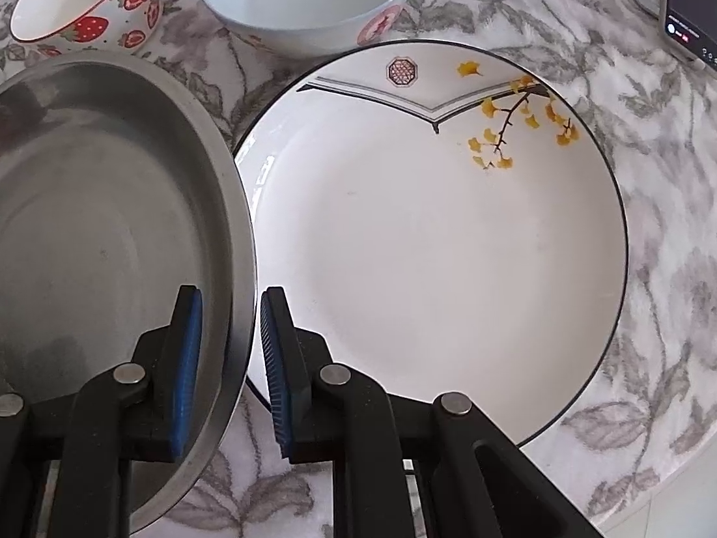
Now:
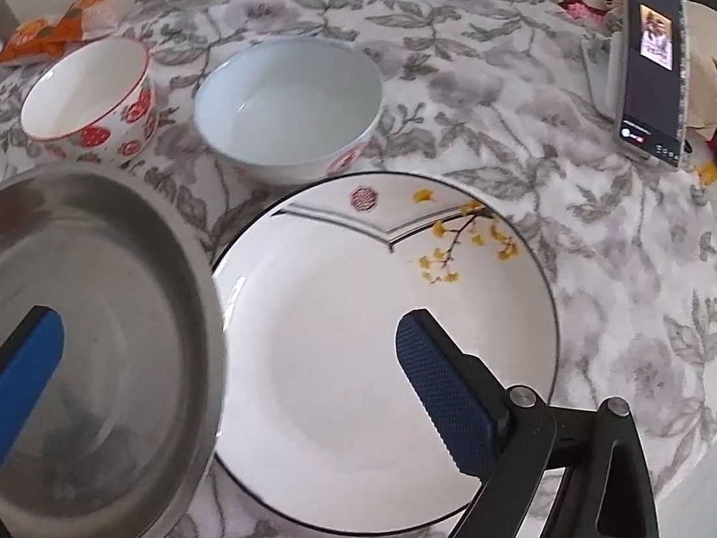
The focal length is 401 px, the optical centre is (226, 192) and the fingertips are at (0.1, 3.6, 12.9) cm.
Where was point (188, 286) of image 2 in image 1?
[206, 178]
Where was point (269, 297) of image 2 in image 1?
[301, 186]
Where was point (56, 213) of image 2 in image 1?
[55, 117]
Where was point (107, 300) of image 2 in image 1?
[116, 210]
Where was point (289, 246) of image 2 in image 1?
[321, 123]
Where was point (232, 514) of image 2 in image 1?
[268, 448]
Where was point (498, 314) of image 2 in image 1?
[561, 208]
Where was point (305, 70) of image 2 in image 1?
out of view
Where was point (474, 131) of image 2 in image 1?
[514, 9]
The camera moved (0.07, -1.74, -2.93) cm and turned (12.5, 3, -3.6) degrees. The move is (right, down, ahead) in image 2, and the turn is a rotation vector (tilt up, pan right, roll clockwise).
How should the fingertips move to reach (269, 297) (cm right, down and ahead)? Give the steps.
In image 1: (301, 186)
Lens distortion: too large to triangulate
Depth ≈ 20.7 cm
Right of the camera ≈ 2.3 cm
Down from the camera ≈ 5.6 cm
From the fingertips = (right, down, depth) − fingertips = (2.3, 5.6, 20.7) − (0.1, 3.6, 12.9) = (2.2, 2.0, 7.8) cm
Between the fingers? no
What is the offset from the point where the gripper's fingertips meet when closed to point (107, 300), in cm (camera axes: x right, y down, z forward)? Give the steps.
In image 1: (116, 210)
Lens distortion: too large to triangulate
Depth ≈ 20.5 cm
Right of the camera ≈ -6.4 cm
Down from the camera ≈ 5.9 cm
From the fingertips = (right, down, depth) − fingertips = (-6.4, 5.9, 20.5) − (0.1, 3.6, 12.9) = (-6.5, 2.3, 7.6) cm
Between the fingers? no
